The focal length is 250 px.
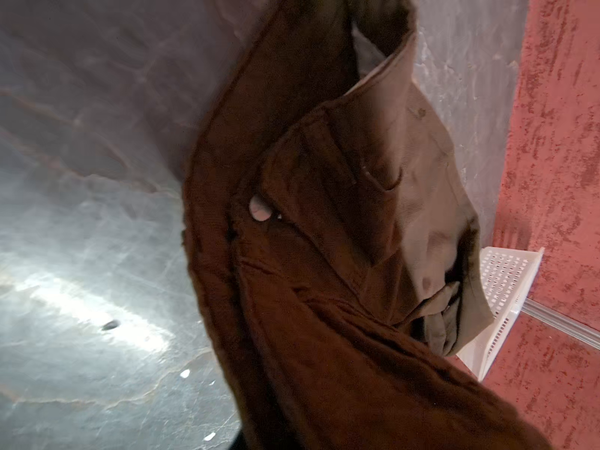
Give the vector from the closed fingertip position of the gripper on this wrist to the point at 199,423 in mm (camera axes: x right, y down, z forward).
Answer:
(-81, 96, 108)

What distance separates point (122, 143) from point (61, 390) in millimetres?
120

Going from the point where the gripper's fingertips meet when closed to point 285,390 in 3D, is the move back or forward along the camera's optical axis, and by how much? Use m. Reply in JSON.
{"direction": "back", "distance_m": 0.018}

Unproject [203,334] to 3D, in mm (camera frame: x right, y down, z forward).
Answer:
(-65, 69, 174)

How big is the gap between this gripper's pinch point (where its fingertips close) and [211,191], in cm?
9.5

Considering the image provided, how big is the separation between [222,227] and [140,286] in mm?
52

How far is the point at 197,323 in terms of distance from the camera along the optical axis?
168 millimetres

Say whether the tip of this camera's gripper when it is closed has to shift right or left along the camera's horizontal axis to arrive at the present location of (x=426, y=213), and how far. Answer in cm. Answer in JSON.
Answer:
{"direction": "right", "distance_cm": 15.6}

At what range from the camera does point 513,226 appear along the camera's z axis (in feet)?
2.028

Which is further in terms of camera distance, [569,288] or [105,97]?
[569,288]

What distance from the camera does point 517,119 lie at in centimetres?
45.4

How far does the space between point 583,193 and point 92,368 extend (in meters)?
0.729

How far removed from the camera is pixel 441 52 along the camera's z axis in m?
0.237

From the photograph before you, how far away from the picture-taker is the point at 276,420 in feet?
0.213

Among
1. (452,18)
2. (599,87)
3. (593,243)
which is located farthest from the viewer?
(593,243)

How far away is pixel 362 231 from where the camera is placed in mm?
209

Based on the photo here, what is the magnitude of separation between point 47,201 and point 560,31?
1.903 feet

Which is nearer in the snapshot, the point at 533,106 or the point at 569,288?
the point at 533,106

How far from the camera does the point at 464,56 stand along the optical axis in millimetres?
266

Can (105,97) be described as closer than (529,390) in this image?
Yes

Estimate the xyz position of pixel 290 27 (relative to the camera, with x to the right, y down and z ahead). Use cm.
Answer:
(-0.5, -10.2, 14.0)

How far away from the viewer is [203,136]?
0.429ft

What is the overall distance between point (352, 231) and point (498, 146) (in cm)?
41.0

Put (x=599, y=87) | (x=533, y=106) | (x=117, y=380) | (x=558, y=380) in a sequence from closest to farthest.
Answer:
(x=117, y=380), (x=599, y=87), (x=533, y=106), (x=558, y=380)

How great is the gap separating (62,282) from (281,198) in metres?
0.111

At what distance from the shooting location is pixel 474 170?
1.325ft

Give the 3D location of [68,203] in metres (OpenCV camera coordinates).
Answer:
(-0.096, -0.008, 0.109)
